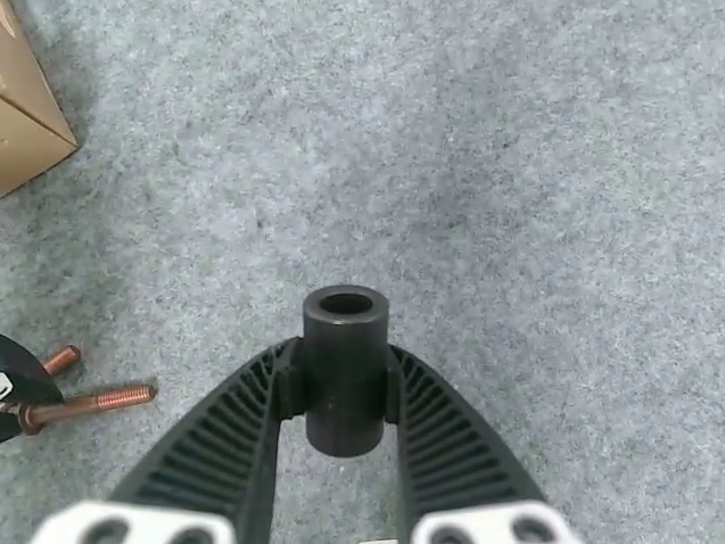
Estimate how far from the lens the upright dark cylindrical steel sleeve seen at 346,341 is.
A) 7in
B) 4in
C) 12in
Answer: B
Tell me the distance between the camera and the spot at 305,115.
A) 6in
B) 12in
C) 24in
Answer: B
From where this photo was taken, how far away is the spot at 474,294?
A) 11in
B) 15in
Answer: A
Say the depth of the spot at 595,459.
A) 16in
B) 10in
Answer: B
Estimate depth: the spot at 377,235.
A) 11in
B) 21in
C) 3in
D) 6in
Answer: A
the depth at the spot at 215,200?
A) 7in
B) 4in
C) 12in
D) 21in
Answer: C
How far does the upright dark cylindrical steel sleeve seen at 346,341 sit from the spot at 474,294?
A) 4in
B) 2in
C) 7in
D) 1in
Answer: C
